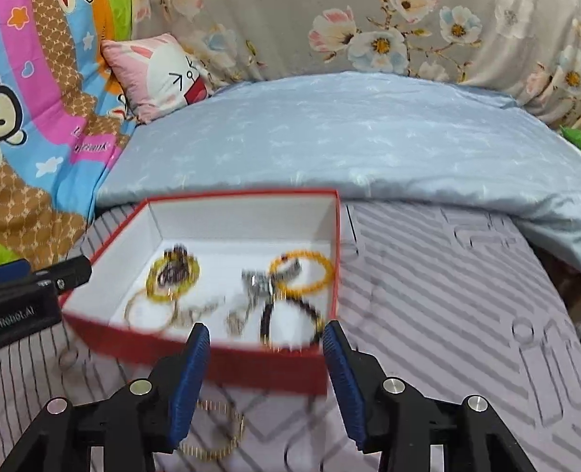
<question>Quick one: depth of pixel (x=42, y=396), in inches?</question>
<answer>I'd estimate 7 inches.</answer>
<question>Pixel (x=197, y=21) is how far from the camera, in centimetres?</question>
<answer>Pixel (x=197, y=21) sits about 86 centimetres away.</answer>
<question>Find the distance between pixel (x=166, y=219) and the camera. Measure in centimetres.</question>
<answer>About 34 centimetres from the camera.</answer>
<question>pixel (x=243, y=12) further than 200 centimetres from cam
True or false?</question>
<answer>False</answer>
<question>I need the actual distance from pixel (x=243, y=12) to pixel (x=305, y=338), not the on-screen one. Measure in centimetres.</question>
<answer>I'd say 110 centimetres.</answer>
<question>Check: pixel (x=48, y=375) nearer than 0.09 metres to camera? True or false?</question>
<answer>False</answer>
